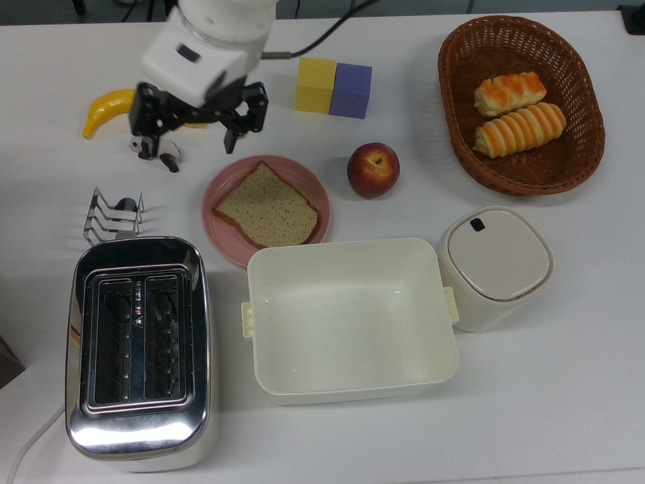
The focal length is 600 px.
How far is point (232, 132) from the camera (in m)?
0.71
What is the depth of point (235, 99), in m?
0.62
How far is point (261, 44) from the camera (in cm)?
55.2
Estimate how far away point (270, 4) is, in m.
0.52
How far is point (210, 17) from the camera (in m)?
0.51
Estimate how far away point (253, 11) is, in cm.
50.7
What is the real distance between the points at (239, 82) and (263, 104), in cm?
7.6
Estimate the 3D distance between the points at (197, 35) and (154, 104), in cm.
12.4
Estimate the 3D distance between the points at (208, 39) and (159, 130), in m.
0.16
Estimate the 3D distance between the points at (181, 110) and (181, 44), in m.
0.12
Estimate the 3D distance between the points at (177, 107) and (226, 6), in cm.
16.3
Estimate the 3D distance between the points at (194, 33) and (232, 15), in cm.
4.3
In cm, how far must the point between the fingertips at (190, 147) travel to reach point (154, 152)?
4.8
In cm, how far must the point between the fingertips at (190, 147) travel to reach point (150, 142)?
5.6
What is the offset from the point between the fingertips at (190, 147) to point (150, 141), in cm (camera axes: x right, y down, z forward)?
-4.0, 0.0, -4.2
